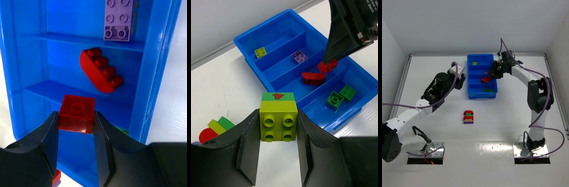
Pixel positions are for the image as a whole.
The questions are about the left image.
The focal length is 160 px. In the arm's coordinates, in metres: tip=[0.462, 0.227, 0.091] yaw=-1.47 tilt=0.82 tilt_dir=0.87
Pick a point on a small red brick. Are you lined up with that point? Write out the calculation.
Small red brick: at (76, 112)
Where the gripper would land if it went straight down: (76, 115)
Error right in the image ≈ 0.002 m
Error up in the image ≈ 0.005 m
Image right, in the arm's axes = (cos(yaw), sin(yaw)) = (cos(-1.47), sin(-1.47)) = (0.101, -0.995)
Image up, in the arm's axes = (-sin(yaw), cos(yaw)) = (0.995, 0.101)
Move = error right × image right + error up × image up = 0.002 × (0.101, -0.995) + 0.005 × (0.995, 0.101) = (0.005, -0.001) m
Goal = tip + move = (0.462, 0.227) + (0.005, -0.001) = (0.467, 0.226) m
Length of the move = √(0.005² + (-0.001)²) = 0.005 m
Lined up (within 0.02 m)? 0.005 < 0.02, so yes
